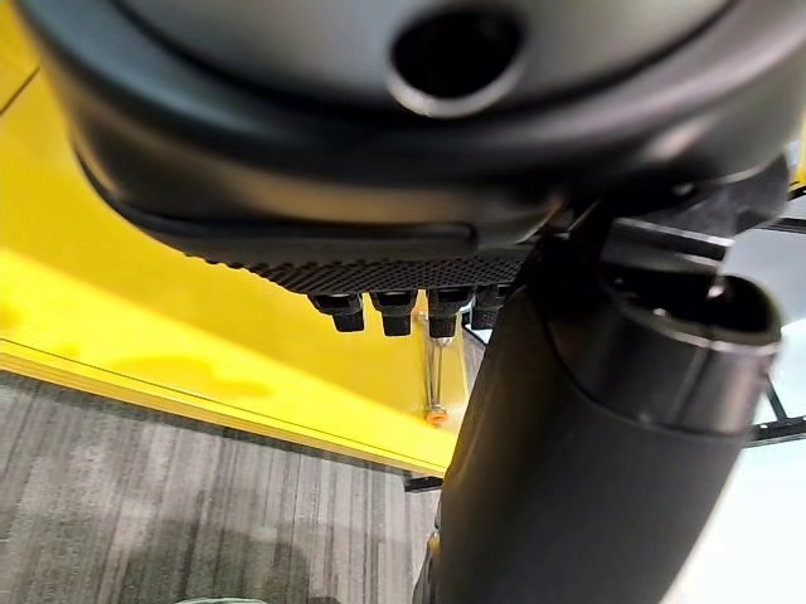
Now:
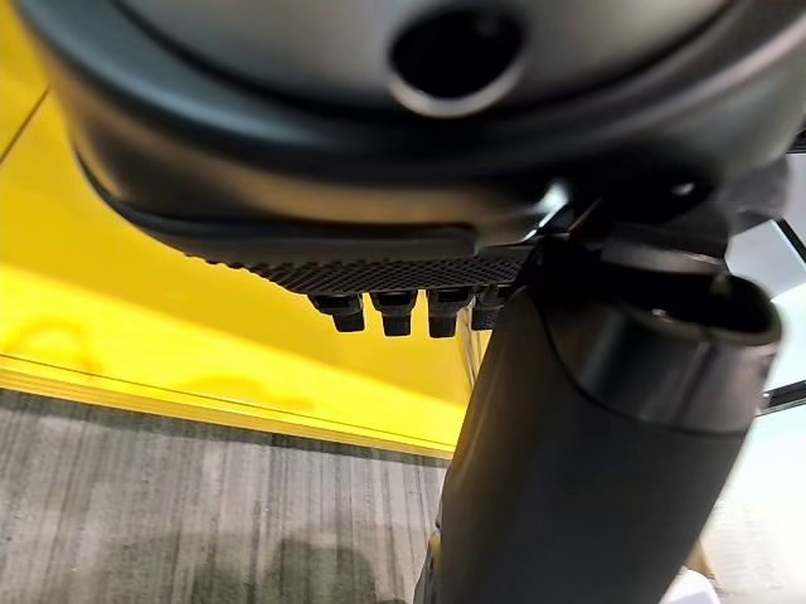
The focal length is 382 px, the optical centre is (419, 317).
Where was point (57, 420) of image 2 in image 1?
[5, 392]
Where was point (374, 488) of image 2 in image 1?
[321, 488]
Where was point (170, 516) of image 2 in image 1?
[111, 497]
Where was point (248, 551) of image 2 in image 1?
[186, 539]
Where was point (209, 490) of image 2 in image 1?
[154, 474]
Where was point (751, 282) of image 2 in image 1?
on the gripper
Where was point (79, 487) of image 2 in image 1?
[22, 459]
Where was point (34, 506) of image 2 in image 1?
out of view
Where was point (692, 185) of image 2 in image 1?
on the gripper
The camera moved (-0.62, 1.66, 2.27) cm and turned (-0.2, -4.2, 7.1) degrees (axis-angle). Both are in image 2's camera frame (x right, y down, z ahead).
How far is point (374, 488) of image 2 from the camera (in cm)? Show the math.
Match in image 1: (321, 488)
Lens distortion: small
With the camera's turn undone = (321, 488) rotated by (0.2, 4.2, -7.1) degrees = (372, 493)
Disparity in y = 493 − 488 = 5 px, too small to triangulate
Estimated depth ≈ 68.2 cm
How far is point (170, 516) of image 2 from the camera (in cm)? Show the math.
Match in image 1: (111, 497)
Lens distortion: small
With the camera's turn undone = (111, 497) rotated by (0.2, 4.2, -7.1) degrees = (178, 519)
Disparity in x = 178 − 170 = 8 px, too small to triangulate
Estimated depth ≈ 43.9 cm
